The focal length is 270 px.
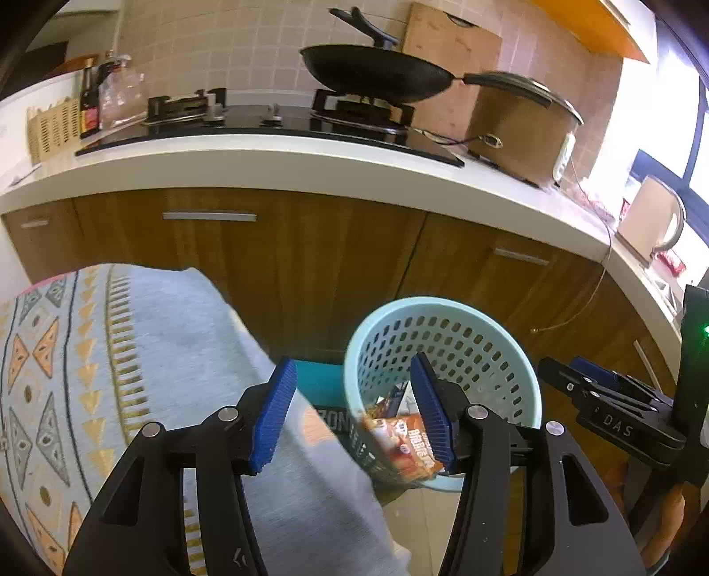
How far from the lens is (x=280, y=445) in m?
0.163

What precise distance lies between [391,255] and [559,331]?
0.498 meters

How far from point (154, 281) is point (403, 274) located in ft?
1.151

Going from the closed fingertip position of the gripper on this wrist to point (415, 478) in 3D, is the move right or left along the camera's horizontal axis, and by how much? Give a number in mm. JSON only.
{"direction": "right", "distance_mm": 55}

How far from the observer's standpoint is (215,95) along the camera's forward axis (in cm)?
42.7

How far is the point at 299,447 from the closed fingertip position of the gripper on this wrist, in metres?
0.086

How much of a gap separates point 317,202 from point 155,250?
0.278m

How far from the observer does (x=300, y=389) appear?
0.524 meters

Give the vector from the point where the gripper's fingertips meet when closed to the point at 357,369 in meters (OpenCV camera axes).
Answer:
(0.004, 0.047, 0.155)

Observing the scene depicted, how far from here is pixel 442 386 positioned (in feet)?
0.290

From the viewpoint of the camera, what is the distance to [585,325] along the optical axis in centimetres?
45.0

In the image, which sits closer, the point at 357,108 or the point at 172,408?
the point at 172,408

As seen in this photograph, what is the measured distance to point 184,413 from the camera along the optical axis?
16.0 cm

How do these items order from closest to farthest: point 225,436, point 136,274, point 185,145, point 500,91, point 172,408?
point 225,436
point 172,408
point 136,274
point 185,145
point 500,91

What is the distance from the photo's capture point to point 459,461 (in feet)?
0.197

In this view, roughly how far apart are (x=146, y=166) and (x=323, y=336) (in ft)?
1.395

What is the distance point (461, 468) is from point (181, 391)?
0.653 feet

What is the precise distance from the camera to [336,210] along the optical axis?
1.114 ft

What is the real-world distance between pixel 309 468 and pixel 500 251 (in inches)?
15.83

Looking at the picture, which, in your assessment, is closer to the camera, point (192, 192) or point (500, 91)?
point (192, 192)

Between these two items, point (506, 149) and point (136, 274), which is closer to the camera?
point (136, 274)

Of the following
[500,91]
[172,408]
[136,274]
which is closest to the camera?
[172,408]

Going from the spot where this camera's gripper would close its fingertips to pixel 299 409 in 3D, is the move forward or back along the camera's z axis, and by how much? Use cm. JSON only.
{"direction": "forward", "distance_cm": 6.7}

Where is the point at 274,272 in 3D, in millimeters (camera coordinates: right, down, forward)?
(-123, -32, 406)

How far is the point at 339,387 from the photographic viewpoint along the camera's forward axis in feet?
1.779

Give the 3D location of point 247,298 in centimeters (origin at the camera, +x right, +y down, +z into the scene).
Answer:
(-18.2, 0.8, 43.9)

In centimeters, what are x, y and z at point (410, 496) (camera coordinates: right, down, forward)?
(18.4, 67.0, 70.0)
